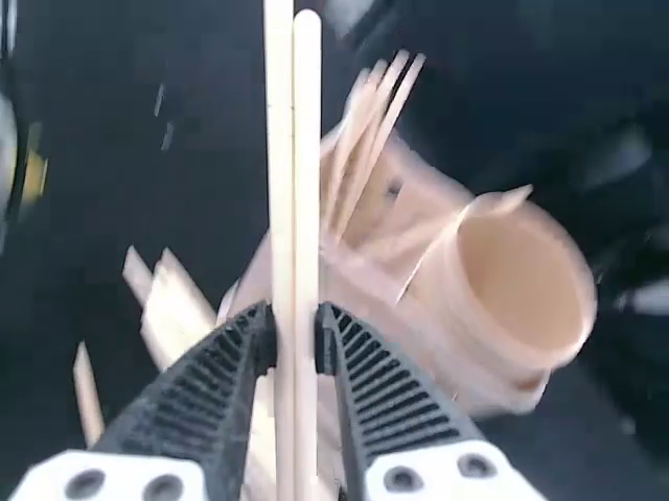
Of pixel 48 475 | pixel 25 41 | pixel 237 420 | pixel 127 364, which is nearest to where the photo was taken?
pixel 48 475

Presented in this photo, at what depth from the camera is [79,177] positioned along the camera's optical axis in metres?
0.325

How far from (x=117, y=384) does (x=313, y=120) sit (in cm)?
23.4

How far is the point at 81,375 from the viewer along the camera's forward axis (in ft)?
0.899

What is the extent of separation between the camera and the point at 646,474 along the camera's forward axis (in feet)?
1.314

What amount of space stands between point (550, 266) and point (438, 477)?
0.186 meters

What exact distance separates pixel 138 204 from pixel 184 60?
148 mm

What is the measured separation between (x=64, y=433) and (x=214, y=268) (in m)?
0.131

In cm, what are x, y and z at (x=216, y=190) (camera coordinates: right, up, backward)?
(-8.5, 4.1, -36.1)

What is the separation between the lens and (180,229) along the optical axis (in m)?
0.336

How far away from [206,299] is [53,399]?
0.103 meters

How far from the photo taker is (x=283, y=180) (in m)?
0.117

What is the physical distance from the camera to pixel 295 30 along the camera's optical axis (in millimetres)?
109

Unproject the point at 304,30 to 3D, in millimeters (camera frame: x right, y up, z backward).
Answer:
(-5, 49, -109)

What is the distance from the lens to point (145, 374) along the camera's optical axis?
288 millimetres

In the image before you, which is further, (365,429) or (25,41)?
(25,41)

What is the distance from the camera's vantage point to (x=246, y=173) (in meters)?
0.377

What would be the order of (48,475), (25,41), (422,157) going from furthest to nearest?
(422,157) → (25,41) → (48,475)

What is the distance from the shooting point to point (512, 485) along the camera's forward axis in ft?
0.244

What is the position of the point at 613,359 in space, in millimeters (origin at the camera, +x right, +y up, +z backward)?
(569, -231, -954)

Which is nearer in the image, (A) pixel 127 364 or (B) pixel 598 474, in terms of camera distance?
(A) pixel 127 364

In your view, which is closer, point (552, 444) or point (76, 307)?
point (76, 307)

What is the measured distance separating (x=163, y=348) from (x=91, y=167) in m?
0.138
